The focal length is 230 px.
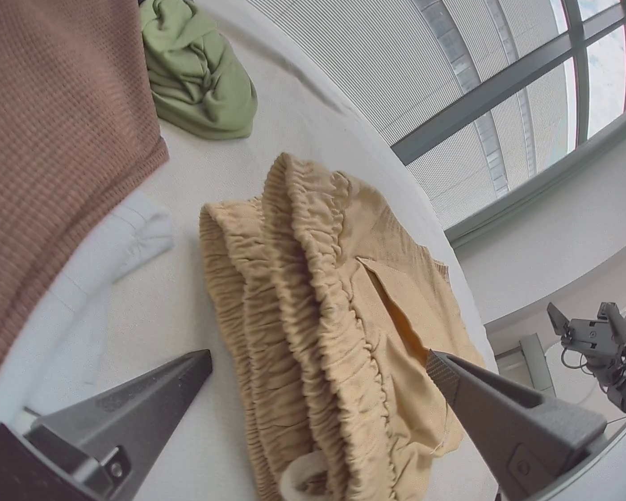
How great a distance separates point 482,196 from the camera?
1.628 metres

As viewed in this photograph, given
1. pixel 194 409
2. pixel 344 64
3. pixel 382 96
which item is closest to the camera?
pixel 194 409

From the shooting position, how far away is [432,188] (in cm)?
154.3

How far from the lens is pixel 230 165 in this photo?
136 mm

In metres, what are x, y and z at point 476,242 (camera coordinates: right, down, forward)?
(1.432, -0.063, 1.767)

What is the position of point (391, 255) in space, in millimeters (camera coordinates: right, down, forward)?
(69, 5, 197)

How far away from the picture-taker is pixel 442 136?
116.7cm

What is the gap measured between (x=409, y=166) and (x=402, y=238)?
137.1 centimetres

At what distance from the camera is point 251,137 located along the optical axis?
166 millimetres

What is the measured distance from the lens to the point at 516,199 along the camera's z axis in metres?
1.452

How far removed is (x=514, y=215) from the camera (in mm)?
1532

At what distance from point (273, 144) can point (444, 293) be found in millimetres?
293

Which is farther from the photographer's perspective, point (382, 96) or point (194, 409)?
point (382, 96)

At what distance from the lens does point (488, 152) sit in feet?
4.253

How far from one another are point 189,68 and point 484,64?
5.300ft

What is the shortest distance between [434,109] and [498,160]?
705 mm

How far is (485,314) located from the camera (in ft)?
5.205

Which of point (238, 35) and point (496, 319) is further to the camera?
point (496, 319)

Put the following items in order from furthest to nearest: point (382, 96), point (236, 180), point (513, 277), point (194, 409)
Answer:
point (513, 277)
point (382, 96)
point (236, 180)
point (194, 409)

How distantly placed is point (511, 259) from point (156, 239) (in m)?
2.225

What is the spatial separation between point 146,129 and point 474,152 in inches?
70.81

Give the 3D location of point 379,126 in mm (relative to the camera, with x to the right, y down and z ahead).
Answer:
(382, -715, 1201)

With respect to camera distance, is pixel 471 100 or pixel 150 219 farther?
pixel 471 100
